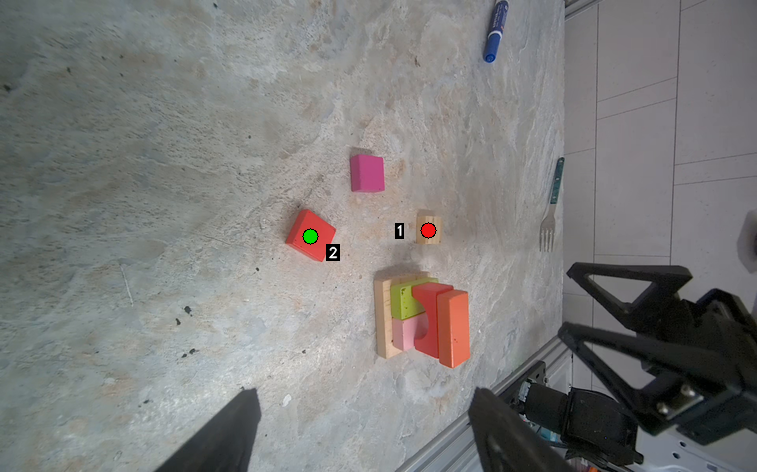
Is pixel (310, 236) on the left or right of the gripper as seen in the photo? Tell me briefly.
Left, I think.
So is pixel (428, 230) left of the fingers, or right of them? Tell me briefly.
Right, that's it.
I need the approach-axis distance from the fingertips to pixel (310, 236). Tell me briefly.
13.3cm along the approach axis.
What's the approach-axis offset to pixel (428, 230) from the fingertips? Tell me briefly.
21.9cm or so.
